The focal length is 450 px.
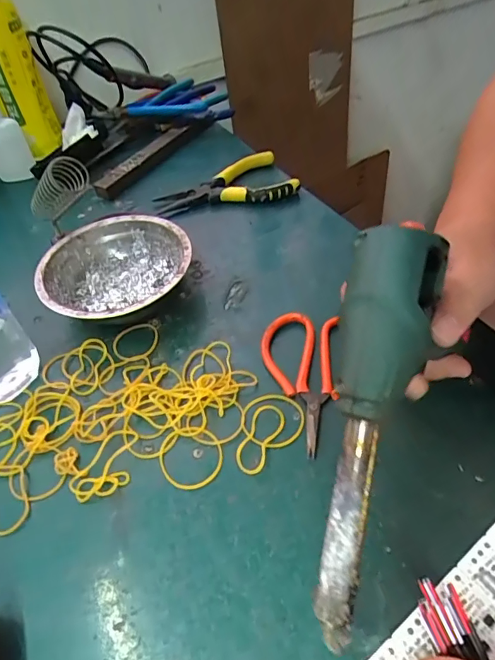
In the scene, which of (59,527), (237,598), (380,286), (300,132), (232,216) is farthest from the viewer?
(300,132)

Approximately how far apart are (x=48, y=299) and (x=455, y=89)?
98.0 centimetres

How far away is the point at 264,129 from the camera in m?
0.738

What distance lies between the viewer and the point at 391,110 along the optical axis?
874 millimetres

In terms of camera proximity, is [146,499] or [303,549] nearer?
[303,549]

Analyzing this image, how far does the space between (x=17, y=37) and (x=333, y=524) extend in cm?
53.0

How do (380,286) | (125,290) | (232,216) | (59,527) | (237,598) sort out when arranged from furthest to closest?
(232,216)
(125,290)
(59,527)
(237,598)
(380,286)

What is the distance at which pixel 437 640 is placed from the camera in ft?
0.593

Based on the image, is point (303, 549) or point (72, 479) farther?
point (72, 479)

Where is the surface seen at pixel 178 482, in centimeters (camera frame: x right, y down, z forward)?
(-4.4, 9.7, 28.4)

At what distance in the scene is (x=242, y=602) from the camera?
9.31 inches

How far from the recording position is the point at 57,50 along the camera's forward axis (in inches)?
18.60

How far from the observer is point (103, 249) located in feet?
1.347

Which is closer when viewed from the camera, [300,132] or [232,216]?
[232,216]

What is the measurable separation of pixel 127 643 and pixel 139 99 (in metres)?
0.537

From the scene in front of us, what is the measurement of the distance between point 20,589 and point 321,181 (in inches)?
30.53

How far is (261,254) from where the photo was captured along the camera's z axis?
418 mm

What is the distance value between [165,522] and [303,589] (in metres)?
0.087

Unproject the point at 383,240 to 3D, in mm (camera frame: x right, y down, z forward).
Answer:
(60, -39, 197)

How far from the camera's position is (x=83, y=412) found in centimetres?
31.8

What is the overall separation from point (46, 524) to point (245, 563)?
0.124m

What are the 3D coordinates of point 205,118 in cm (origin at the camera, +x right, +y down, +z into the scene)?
(-4.9, -24.7, 52.1)

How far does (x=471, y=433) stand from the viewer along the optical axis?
27.8cm
